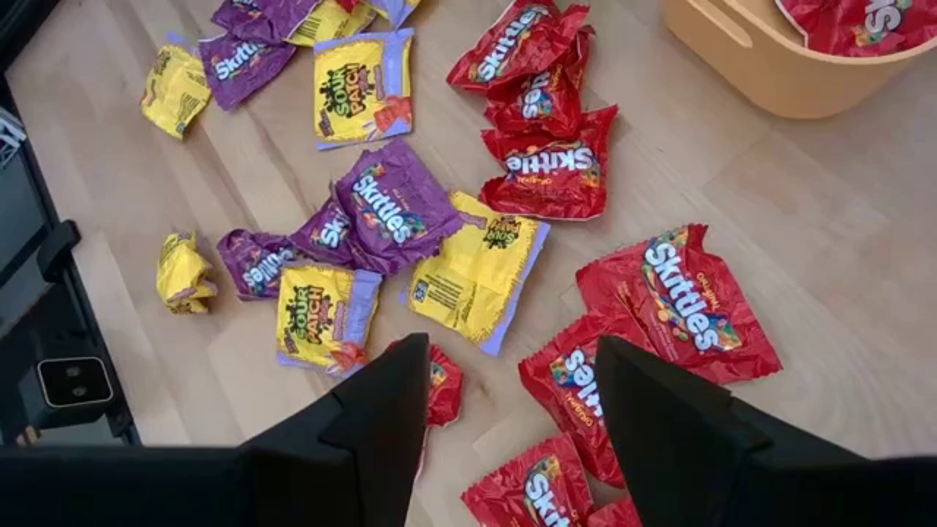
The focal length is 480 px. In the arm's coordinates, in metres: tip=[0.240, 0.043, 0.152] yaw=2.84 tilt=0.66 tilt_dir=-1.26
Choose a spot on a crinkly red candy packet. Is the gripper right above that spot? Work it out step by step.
Crinkly red candy packet: at (558, 371)
Spot straight below the gripper: (610, 346)
Error right in the picture ≈ -0.026 m
Error up in the picture ≈ -0.012 m
Picture right, in the arm's axes = (cos(yaw), sin(yaw)) = (cos(2.84), sin(2.84)) = (-0.955, 0.297)
Picture up, in the arm's axes = (-sin(yaw), cos(yaw)) = (-0.297, -0.955)
Move = error right × picture right + error up × picture up = -0.026 × (-0.955, 0.297) + (-0.012) × (-0.297, -0.955) = (0.028, 0.004) m
Target = tip + move = (0.240, 0.043) + (0.028, 0.004) = (0.268, 0.047) m
Length of the move = √(0.028² + 0.004²) = 0.028 m
Lined up (within 0.02 m)? 0.028 ≥ 0.02, so no
